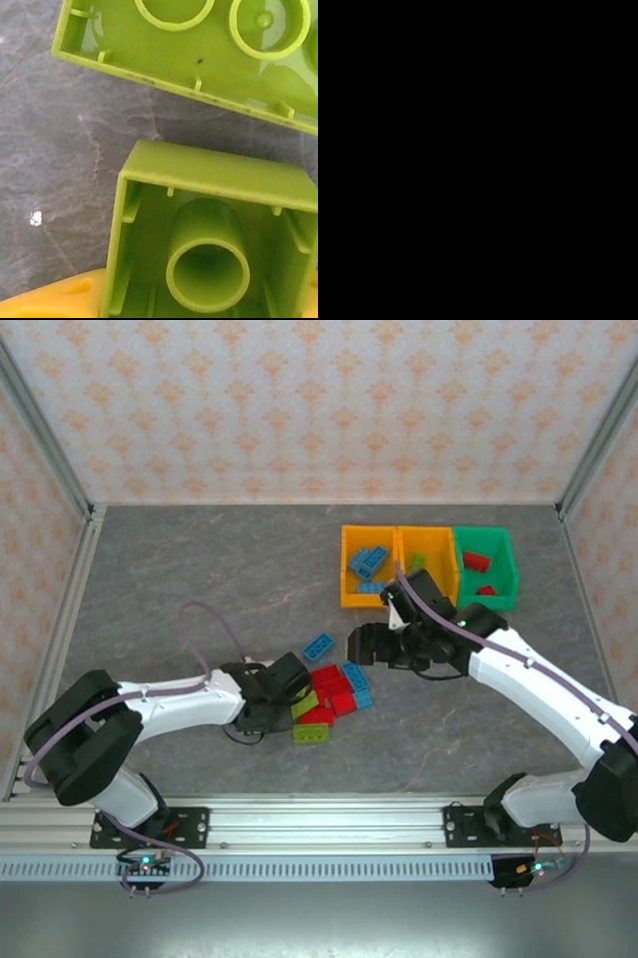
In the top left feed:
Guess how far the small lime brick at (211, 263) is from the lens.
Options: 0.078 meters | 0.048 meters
0.078 meters
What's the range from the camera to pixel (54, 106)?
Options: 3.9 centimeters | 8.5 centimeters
8.5 centimeters
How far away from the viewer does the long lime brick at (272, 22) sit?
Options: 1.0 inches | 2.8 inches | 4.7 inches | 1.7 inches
2.8 inches
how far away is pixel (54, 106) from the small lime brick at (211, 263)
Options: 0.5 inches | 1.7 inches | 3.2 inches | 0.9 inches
1.7 inches
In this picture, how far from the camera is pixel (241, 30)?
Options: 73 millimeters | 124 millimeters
73 millimeters
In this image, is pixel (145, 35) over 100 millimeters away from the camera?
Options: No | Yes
No
